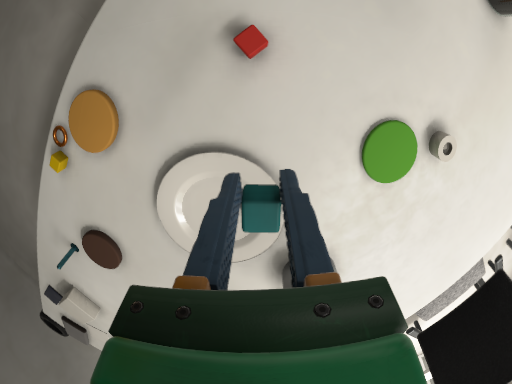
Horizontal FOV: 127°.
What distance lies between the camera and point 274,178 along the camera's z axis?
1.082 ft

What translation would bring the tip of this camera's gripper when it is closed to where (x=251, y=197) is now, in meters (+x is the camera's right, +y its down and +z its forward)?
(-0.006, 0.012, -0.009)

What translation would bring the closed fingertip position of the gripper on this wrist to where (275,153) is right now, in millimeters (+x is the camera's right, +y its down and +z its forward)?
(23, -45, 144)

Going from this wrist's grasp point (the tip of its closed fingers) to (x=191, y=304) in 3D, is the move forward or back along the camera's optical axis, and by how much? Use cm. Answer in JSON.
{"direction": "back", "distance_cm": 11.1}

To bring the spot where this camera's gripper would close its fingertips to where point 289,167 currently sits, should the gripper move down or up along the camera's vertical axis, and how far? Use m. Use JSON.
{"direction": "up", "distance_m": 0.027}

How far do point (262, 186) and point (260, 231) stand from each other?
0.03 metres

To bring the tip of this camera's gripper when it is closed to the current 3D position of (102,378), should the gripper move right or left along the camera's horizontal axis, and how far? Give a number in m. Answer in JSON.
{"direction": "left", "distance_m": 0.040}

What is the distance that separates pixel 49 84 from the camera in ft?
2.87

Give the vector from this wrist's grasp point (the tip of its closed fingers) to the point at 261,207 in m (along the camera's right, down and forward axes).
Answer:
(0.000, 0.018, -0.012)

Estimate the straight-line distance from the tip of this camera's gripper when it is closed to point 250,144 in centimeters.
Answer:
15.0

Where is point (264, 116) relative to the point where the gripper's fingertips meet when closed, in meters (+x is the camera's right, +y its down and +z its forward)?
(0.008, -0.090, 0.121)

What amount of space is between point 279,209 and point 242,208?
0.03 metres

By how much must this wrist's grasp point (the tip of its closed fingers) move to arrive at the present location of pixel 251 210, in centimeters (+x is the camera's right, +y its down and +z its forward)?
(-0.6, 2.0, -1.0)

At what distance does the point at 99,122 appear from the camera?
0.901 ft

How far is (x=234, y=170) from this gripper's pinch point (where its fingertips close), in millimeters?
149

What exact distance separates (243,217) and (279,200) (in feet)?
0.09

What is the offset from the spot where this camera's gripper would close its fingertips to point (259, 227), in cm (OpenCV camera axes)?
(-0.1, 3.3, -0.4)

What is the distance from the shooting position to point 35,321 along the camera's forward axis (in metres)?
1.53

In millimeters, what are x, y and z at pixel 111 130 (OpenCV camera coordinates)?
(-209, -89, 281)

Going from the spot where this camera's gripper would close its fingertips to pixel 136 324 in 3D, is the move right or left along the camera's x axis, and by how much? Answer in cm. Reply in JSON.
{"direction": "left", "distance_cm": 3.6}
